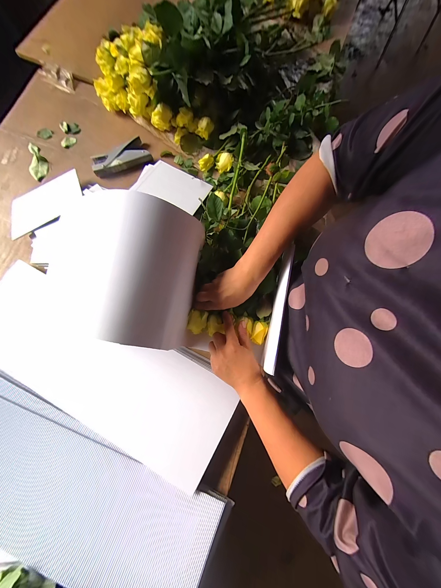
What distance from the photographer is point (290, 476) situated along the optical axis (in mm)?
265

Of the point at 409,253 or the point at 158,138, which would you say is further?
the point at 158,138

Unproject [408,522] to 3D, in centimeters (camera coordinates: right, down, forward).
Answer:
(14.3, 17.4, 15.5)

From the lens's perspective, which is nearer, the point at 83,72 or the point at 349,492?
the point at 349,492

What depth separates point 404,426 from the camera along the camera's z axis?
15.1 cm

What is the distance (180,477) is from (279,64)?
106.0 centimetres

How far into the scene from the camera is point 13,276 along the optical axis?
1.559 feet

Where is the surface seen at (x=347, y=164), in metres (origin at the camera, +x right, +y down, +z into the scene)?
(0.149, -0.153, 0.239)

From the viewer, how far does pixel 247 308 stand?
0.398 metres

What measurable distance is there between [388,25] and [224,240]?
2384mm

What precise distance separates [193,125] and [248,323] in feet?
1.745

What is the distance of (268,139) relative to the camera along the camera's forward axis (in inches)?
20.82

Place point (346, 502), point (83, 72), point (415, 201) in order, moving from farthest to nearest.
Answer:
point (83, 72) > point (346, 502) > point (415, 201)

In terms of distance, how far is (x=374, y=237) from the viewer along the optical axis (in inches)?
7.02

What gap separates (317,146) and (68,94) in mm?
757

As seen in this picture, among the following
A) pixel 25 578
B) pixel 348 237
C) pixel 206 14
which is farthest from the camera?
pixel 206 14

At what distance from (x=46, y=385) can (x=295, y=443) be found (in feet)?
1.605

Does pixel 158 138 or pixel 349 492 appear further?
pixel 158 138

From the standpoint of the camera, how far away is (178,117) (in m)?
0.516

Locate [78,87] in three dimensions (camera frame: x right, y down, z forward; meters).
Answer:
(-0.436, -0.637, 0.624)

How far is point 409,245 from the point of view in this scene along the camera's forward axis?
16.0 centimetres

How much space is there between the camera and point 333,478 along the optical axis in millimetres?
243

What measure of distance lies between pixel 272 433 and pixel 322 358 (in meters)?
0.157
